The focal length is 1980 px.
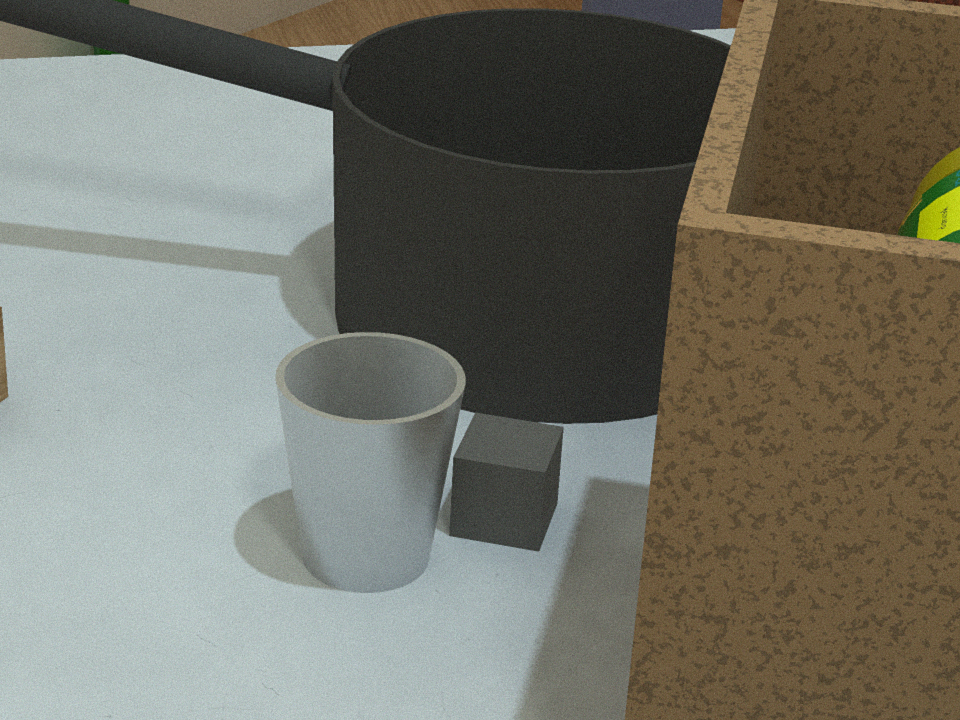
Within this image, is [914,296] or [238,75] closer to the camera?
[914,296]

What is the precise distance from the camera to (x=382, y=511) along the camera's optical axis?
0.694 meters

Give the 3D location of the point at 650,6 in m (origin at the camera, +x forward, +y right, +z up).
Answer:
(2.608, 0.224, 0.465)

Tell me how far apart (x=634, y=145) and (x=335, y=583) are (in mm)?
336

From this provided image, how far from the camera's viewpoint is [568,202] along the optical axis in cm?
77.9

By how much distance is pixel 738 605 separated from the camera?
52.5 cm

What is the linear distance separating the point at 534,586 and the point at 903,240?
11.18 inches

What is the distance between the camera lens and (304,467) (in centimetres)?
69.4

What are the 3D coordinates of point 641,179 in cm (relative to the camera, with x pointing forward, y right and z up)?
(77.9, 6.3, 7.1)

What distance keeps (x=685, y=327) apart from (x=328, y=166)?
0.591 m

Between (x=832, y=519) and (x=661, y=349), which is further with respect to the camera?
(x=661, y=349)

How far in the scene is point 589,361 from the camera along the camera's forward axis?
0.816 meters

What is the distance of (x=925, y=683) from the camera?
0.524m

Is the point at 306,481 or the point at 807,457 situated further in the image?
the point at 306,481

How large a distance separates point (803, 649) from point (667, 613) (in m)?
0.037

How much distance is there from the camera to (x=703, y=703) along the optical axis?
542 mm

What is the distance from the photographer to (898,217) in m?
0.667

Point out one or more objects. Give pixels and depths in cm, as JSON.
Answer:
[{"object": "cube", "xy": [505, 481], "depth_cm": 73.4}, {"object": "pot", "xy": [474, 230], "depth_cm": 79.3}]
